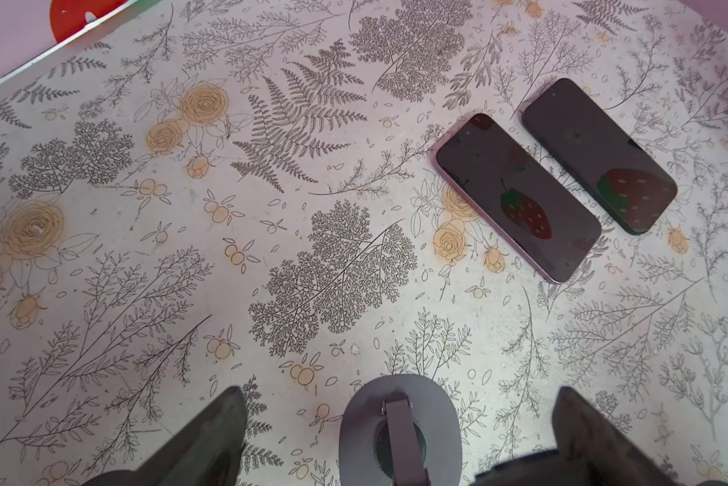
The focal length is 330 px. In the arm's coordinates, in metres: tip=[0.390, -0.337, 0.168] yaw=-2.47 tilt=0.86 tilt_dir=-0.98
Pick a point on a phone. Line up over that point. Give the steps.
Phone: pixel (606, 162)
Going straight down, the gripper lands at: (386, 373)
Offset right in the image ≈ 0.191 m
Offset up in the image ≈ 0.157 m
Image right, in the arm's axes = (cos(yaw), sin(yaw)) = (cos(-2.47), sin(-2.47)) = (-0.783, -0.622)
Image up, in the arm's axes = (-sin(yaw), cos(yaw)) = (0.622, -0.783)
Move = offset right · image right + offset up · image up = 0.191 · (-0.783, -0.622) + 0.157 · (0.622, -0.783) = (-0.052, -0.242) m
New position = tip + move = (0.390, -0.337) + (-0.052, -0.242) = (0.338, -0.579) m
Length of the move = √((-0.052)² + (-0.242)²) = 0.248 m
Lined up before the move (within 0.02 m)? 0.248 ≥ 0.02, so no
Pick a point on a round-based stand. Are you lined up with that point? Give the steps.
Round-based stand: pixel (354, 477)
Going straight down, the gripper lands at: (386, 373)
Offset right in the image ≈ -0.019 m
Offset up in the image ≈ -0.055 m
Image right, in the arm's axes = (cos(yaw), sin(yaw)) = (cos(-2.47), sin(-2.47)) = (-0.783, -0.622)
Image up, in the arm's axes = (-sin(yaw), cos(yaw)) = (0.622, -0.783)
Move = offset right · image right + offset up · image up = -0.019 · (-0.783, -0.622) + (-0.055) · (0.622, -0.783) = (-0.019, 0.055) m
New position = tip + move = (0.390, -0.337) + (-0.019, 0.055) = (0.371, -0.282) m
Length of the move = √((-0.019)² + 0.055²) = 0.058 m
Lined up (within 0.02 m)? 0.058 ≥ 0.02, so no
